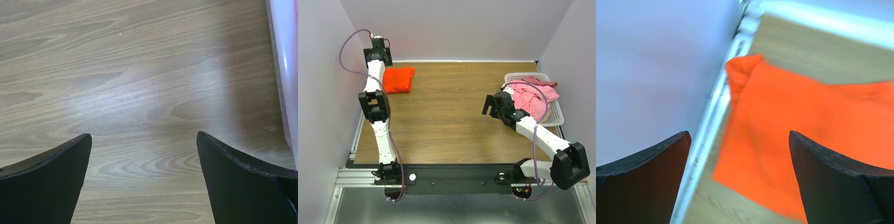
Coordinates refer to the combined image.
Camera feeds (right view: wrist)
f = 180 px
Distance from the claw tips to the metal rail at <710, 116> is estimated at 19 centimetres.
